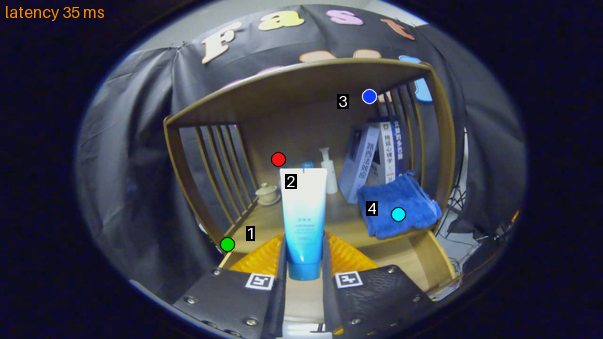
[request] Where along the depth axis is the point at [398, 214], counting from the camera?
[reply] 245 mm
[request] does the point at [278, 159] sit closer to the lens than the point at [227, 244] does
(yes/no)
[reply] no
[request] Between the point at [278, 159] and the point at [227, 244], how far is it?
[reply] 375 mm
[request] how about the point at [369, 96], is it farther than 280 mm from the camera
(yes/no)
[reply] yes
